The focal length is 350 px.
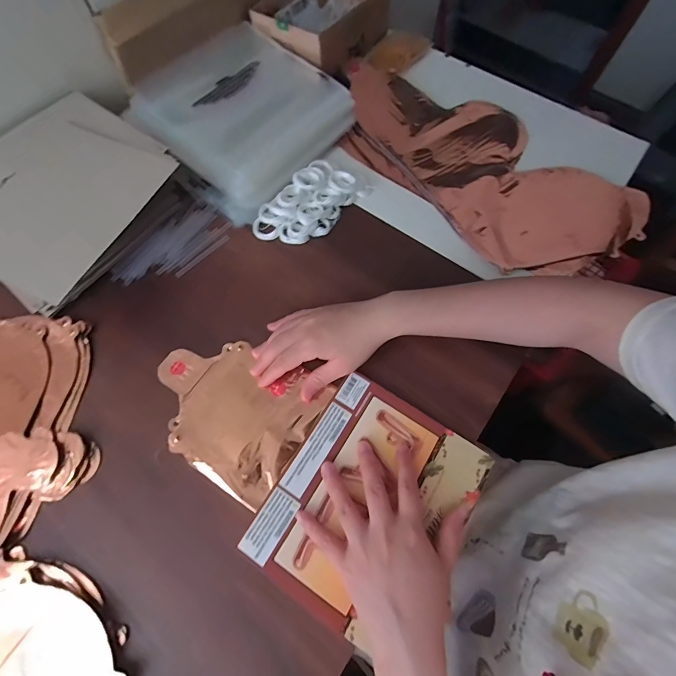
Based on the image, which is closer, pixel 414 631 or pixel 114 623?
pixel 414 631

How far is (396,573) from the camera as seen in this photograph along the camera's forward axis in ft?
0.88

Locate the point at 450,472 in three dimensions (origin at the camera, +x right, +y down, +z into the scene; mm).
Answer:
(106, 127, 334)

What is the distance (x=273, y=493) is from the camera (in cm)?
32.3

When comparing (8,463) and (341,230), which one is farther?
(341,230)

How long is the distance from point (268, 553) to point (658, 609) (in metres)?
0.26

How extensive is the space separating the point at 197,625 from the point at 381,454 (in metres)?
0.20

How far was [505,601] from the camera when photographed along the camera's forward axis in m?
0.31

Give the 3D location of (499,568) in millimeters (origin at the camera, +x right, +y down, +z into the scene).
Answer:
(156, 223, 341)

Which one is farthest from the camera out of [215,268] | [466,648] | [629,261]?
[629,261]

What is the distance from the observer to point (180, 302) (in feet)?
1.31

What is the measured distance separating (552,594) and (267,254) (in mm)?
406

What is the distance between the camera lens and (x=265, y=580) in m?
0.30

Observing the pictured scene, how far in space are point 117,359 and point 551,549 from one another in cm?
43.8

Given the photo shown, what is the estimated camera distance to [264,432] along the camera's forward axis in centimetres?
34.4

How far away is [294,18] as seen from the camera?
524 millimetres

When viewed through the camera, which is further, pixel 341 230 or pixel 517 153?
pixel 517 153

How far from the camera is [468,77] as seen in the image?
561mm

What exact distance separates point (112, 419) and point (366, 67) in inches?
22.20

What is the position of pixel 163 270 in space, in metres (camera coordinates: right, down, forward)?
(-0.200, -0.077, 0.406)

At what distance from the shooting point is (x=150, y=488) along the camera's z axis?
1.061ft

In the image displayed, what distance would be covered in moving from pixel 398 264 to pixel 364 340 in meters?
0.13

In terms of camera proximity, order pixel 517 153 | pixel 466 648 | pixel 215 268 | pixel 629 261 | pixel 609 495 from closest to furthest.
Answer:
1. pixel 609 495
2. pixel 466 648
3. pixel 215 268
4. pixel 517 153
5. pixel 629 261
